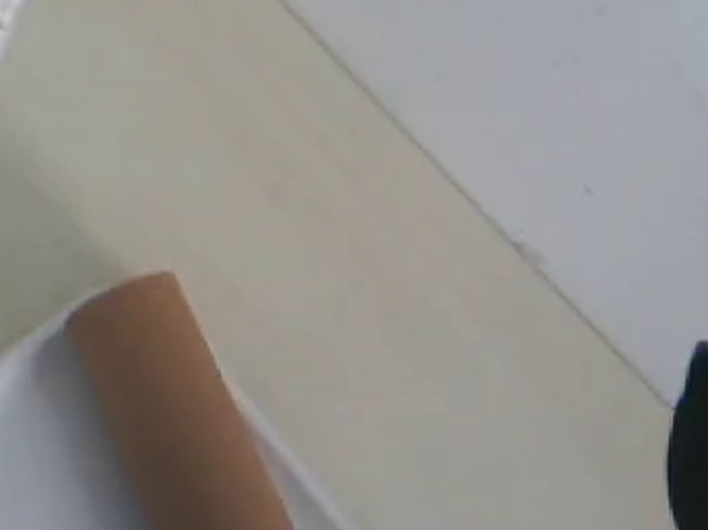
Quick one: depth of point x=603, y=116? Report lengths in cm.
53.3 cm
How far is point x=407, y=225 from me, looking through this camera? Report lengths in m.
0.593 m
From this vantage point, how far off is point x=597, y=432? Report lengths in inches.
23.5 in
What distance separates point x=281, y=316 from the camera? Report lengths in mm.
522 mm
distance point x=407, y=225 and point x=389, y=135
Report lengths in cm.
6.2 cm
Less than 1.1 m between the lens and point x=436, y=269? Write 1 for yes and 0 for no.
1
